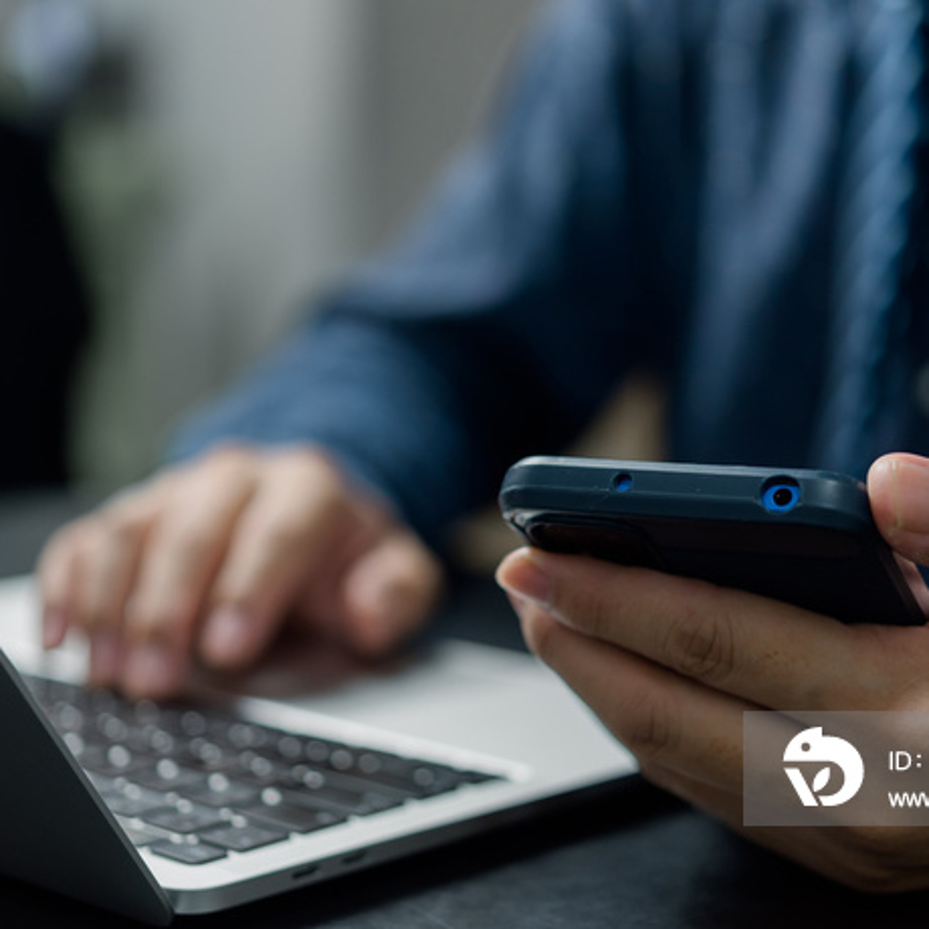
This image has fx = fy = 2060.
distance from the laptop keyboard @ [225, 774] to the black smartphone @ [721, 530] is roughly 16.4 centimeters
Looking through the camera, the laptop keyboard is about 51.5 centimeters away.
